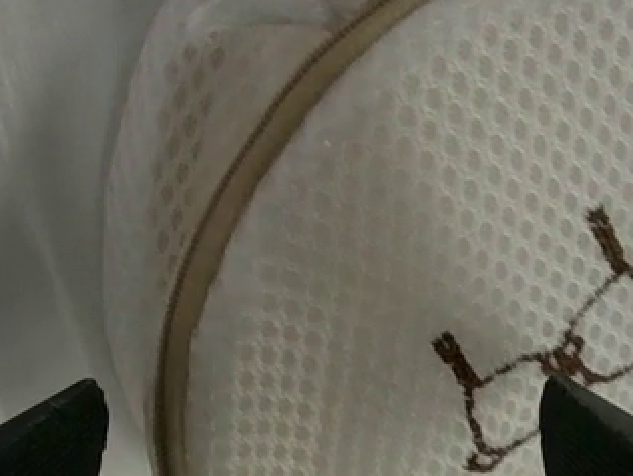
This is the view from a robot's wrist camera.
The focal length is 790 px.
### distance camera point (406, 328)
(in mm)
143 millimeters from the camera.

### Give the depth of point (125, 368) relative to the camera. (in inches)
Around 6.6 inches.

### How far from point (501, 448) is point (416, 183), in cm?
Approximately 6.4 centimeters.

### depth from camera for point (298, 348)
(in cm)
About 13.8 centimeters from the camera.

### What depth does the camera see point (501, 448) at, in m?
Point (501, 448) sits about 0.162 meters away.

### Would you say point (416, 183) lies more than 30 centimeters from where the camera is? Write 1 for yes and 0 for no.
0

